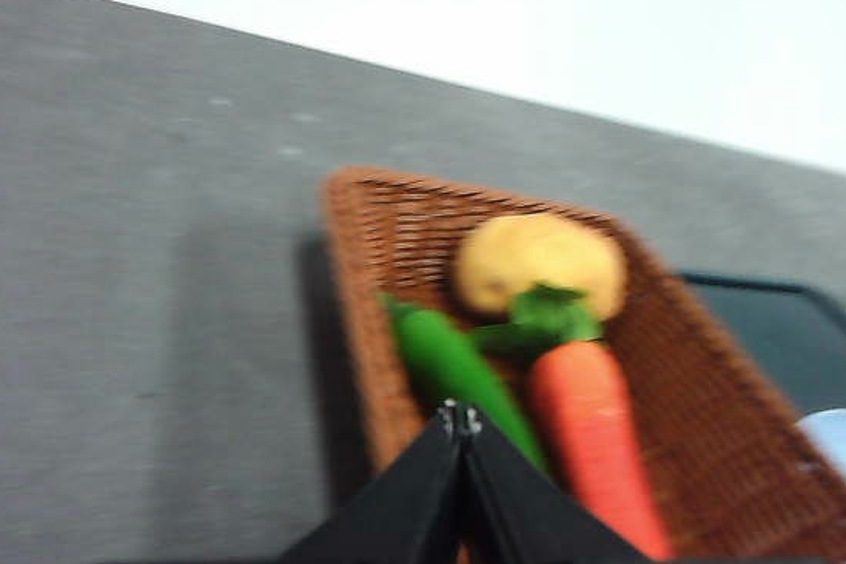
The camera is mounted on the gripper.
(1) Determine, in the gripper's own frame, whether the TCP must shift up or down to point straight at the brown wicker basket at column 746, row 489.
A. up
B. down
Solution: B
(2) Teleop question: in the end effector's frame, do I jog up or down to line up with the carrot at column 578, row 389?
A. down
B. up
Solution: A
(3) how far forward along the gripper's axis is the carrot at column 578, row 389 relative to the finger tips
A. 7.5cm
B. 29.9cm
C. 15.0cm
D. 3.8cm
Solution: C
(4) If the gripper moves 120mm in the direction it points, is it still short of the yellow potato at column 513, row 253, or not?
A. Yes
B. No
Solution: A
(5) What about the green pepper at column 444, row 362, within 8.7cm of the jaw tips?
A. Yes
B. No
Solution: B
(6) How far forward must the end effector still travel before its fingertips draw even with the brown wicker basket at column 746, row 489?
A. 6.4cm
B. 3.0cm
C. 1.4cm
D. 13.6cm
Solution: D
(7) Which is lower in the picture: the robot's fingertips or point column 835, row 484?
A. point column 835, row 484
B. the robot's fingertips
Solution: A
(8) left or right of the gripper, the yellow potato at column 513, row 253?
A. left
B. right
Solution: B
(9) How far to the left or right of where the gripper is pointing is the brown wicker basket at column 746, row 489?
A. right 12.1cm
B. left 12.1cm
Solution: A
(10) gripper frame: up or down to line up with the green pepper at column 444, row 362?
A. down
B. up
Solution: A
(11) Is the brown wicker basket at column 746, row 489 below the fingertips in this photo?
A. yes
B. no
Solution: A
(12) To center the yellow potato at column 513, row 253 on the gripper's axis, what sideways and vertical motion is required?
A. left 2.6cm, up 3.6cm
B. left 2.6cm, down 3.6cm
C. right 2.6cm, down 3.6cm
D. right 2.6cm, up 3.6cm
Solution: C
